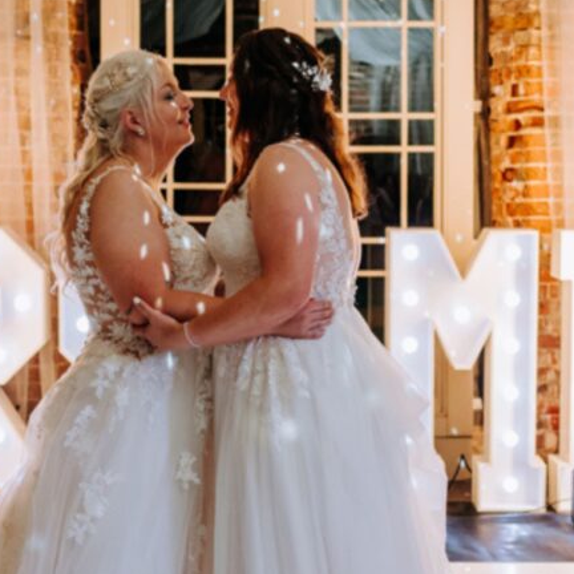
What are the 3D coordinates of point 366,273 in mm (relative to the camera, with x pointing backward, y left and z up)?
(-6008, -331, 59)

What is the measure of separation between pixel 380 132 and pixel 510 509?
1.64 m

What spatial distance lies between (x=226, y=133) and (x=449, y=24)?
101 cm

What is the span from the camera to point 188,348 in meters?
2.71

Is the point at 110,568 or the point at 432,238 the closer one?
the point at 110,568

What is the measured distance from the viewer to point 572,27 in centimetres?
554

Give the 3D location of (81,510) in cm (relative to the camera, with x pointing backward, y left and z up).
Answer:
(-263, 38, -41)

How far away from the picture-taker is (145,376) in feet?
8.98

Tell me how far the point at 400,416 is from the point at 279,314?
12.7 inches

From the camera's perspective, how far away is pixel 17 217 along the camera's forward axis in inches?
216

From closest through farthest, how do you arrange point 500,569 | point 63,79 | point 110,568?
point 110,568
point 500,569
point 63,79

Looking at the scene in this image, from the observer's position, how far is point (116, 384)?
273 centimetres

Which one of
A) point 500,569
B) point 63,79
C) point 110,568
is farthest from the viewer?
point 63,79

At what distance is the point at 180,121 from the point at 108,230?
1.03 ft

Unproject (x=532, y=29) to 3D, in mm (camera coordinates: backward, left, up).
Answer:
(-5644, -965, 1014)

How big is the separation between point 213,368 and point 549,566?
87.4 inches

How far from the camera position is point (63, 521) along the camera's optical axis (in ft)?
8.66

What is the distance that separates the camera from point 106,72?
277cm

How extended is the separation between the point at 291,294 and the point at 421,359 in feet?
8.71

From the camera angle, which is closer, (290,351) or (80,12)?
(290,351)

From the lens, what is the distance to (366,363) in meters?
2.76

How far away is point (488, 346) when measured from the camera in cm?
534

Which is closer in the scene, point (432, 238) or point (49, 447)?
point (49, 447)
